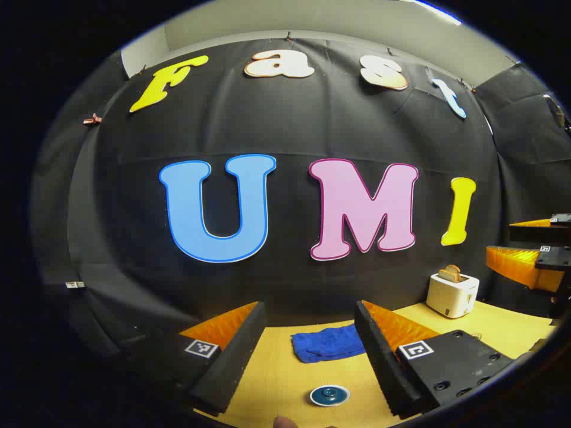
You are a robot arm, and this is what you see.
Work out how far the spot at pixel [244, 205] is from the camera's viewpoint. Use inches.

It's about 17.9 in away.

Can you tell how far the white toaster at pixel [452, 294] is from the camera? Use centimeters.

37.7 cm.

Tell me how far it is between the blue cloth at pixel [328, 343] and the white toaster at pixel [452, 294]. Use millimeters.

I'd say 440 mm.

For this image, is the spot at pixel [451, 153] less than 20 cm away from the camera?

no

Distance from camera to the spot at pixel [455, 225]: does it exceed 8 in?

yes

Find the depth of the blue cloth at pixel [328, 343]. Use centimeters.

Estimated at 42.6 cm.

